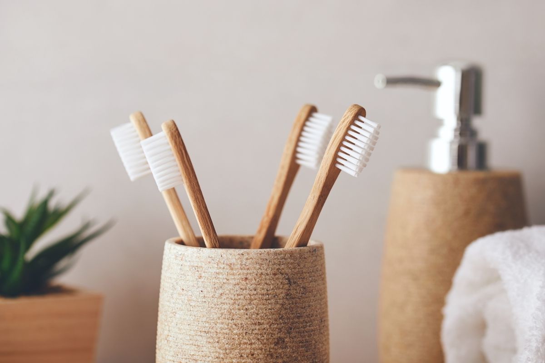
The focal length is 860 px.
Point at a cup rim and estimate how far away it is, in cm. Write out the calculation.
Pixel: (259, 251)
Edges: (164, 242), (322, 247)
Span in pixels = √((322 - 164)² + (247 - 242)²) = 158 px
Actual span ≈ 7.0 cm
Depth = focal length · actual span / span in pixels = 860 · 7.0 / 158 = 38.1 cm
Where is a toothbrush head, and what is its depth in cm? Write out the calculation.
Pixel: (357, 144)
Edges: (346, 172), (364, 111)
Span in pixels = √((364 - 346)² + (172 - 111)²) = 64 px
Actual span ≈ 2.8 cm
Depth = focal length · actual span / span in pixels = 860 · 2.8 / 64 = 37.6 cm
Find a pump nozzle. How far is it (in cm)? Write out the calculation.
Pixel: (453, 115)
Edges: (438, 66), (466, 169)
Span in pixels = √((466 - 438)² + (169 - 66)²) = 107 px
Actual span ≈ 6.5 cm
Depth = focal length · actual span / span in pixels = 860 · 6.5 / 107 = 52.2 cm
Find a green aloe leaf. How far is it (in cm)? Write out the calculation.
Pixel: (63, 250)
Edges: (29, 272), (111, 221)
Span in pixels = √((111 - 29)² + (272 - 221)²) = 97 px
Actual span ≈ 5.6 cm
Depth = focal length · actual span / span in pixels = 860 · 5.6 / 97 = 49.6 cm
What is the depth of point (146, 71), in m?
0.555
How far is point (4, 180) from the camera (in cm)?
54.2
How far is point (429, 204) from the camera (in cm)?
50.6
